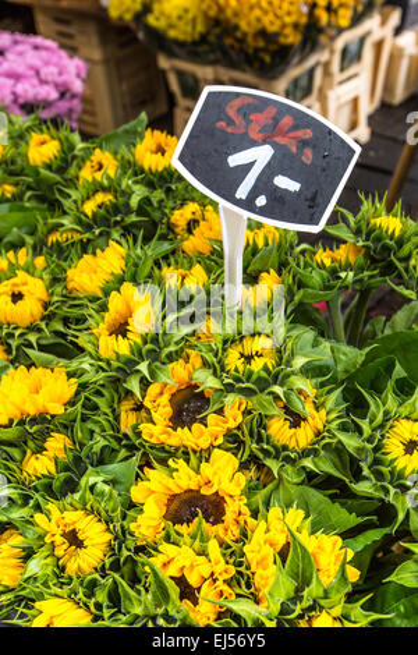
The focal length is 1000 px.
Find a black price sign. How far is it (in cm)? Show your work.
Position in the image: (265, 158)
Endpoints: (187, 126), (343, 187)
Apparent size = sqrt((343 - 187)^2 + (187 - 126)^2) = 168 px
True size: about 13.0 cm
Distance from the camera = focal length * true size / apparent size = 1000 * 13.0 / 168 = 77.4 cm
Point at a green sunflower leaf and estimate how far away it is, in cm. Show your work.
Position in the image: (316, 507)
Endpoints: (275, 489), (358, 524)
Apparent size = sqrt((358 - 275)^2 + (524 - 489)^2) = 90 px
True size: about 6.7 cm
Distance from the camera = focal length * true size / apparent size = 1000 * 6.7 / 90 = 74.4 cm
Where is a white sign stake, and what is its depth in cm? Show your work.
Position in the image: (233, 254)
Endpoints: (231, 209), (234, 308)
Apparent size = sqrt((234 - 231)^2 + (308 - 209)^2) = 99 px
True size: about 7.8 cm
Distance from the camera = focal length * true size / apparent size = 1000 * 7.8 / 99 = 78.8 cm
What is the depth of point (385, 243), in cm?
86.5
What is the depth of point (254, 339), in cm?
78.4
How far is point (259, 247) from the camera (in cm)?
87.4
